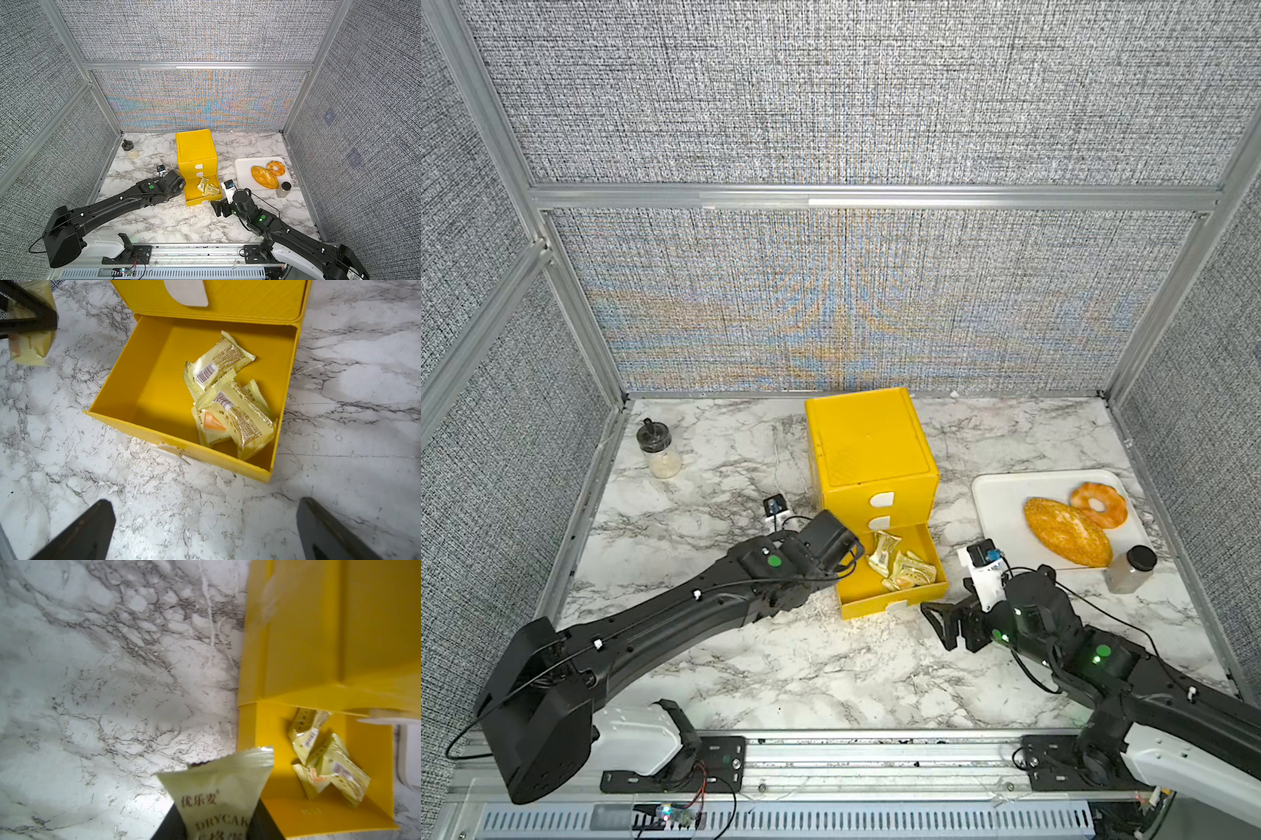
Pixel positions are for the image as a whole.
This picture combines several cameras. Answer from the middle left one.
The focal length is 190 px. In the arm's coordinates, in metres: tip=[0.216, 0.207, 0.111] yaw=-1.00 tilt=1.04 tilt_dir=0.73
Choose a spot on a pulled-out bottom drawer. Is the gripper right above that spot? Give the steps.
Pulled-out bottom drawer: at (120, 377)
Where the gripper would land: (234, 520)
Error right in the picture ≈ -0.120 m
Error up in the picture ≈ 0.139 m
Picture right, in the arm's axes = (cos(yaw), sin(yaw)) = (cos(-1.00), sin(-1.00)) = (0.540, -0.841)
Picture up, in the arm's axes = (-sin(yaw), cos(yaw)) = (0.841, 0.540)
Move = error right · picture right + error up · picture up = -0.120 · (0.540, -0.841) + 0.139 · (0.841, 0.540) = (0.052, 0.176) m
New position = tip + move = (0.216, 0.207) + (0.052, 0.176) = (0.268, 0.383) m
Length of the move = √(0.052² + 0.176²) = 0.184 m
Lined up (within 0.02 m)? 0.184 ≥ 0.02, so no
